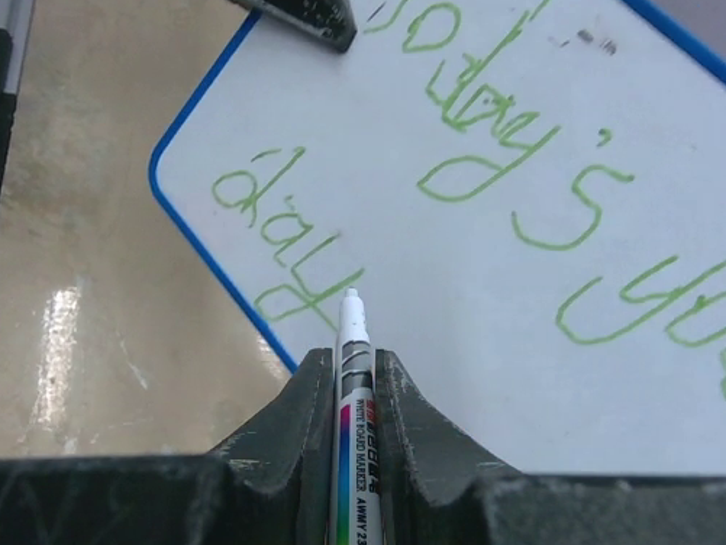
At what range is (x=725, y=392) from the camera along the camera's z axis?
197 millimetres

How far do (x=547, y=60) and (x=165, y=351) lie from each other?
357 mm

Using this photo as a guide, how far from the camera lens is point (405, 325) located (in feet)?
0.810

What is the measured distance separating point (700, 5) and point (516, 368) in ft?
2.221

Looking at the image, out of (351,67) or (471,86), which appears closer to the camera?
(471,86)

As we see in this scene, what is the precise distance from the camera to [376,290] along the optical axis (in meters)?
0.251

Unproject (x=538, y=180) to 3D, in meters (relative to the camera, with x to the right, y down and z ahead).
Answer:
(0.068, -0.036, 0.224)

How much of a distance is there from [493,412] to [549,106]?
124mm

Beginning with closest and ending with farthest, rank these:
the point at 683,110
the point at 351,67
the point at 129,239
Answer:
the point at 683,110
the point at 351,67
the point at 129,239

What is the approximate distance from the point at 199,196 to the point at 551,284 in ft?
0.570

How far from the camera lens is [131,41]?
58.2 cm

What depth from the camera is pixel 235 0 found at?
0.874 ft

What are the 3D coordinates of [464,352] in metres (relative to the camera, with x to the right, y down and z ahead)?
(0.042, 0.034, 0.238)

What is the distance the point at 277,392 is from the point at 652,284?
32.6 centimetres

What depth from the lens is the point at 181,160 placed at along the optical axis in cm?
29.1

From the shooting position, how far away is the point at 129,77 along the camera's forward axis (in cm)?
56.2

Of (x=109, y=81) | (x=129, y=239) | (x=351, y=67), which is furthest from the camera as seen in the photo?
(x=109, y=81)

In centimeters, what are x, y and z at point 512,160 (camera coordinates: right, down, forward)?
(5.9, -4.4, 22.8)

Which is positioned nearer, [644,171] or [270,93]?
[644,171]

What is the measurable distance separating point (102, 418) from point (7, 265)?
14.7 centimetres

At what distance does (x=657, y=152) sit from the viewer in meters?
0.206

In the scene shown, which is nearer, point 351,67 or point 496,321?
point 496,321

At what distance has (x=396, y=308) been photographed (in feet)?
0.814
